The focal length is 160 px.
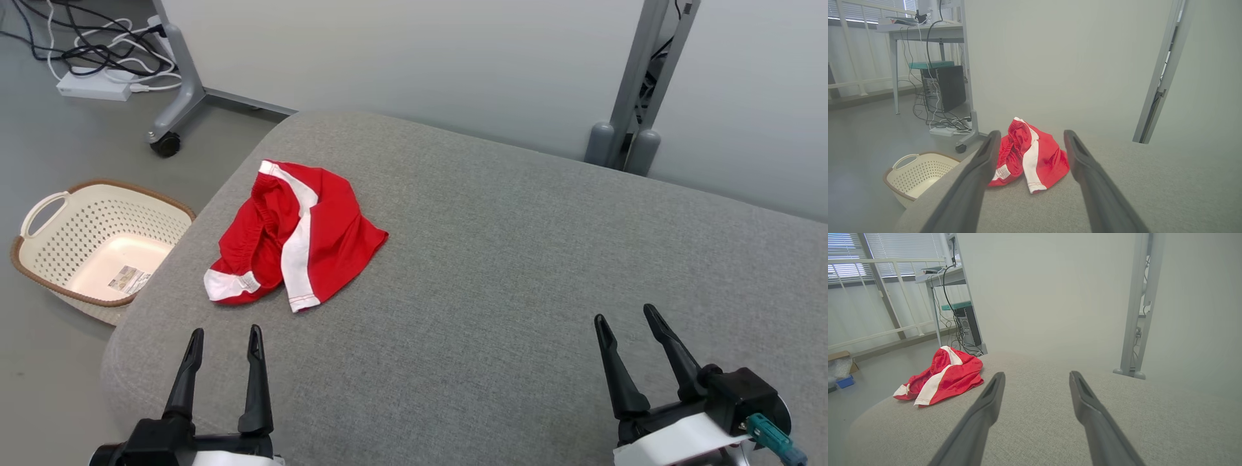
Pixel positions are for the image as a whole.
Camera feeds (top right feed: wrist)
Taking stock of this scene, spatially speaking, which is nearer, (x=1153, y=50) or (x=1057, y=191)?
(x=1057, y=191)

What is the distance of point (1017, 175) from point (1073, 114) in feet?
1.916

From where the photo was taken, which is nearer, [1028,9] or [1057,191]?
[1057,191]

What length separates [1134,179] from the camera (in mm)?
311

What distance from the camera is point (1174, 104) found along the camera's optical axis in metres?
0.642

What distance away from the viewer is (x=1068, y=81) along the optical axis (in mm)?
766

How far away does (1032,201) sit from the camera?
10.48 inches

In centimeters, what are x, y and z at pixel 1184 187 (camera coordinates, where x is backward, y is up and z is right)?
(-29.2, -12.3, 28.7)

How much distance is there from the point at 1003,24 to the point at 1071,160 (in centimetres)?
89.4

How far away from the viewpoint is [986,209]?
253 mm

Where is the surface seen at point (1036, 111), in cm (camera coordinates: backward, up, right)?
(-89.1, 7.0, 0.8)

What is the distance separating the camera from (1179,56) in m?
0.581

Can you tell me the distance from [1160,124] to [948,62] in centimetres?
187.9

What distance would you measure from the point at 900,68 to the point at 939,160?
6.997 feet

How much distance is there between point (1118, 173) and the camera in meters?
0.326

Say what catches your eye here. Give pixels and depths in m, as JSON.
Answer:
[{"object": "basket", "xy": [915, 171], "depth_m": 0.717}, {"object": "dark computer tower", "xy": [950, 87], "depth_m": 1.731}, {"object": "garment", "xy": [1031, 155], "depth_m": 0.325}]

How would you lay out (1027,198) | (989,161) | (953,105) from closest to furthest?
(989,161), (1027,198), (953,105)

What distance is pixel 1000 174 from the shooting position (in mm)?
287
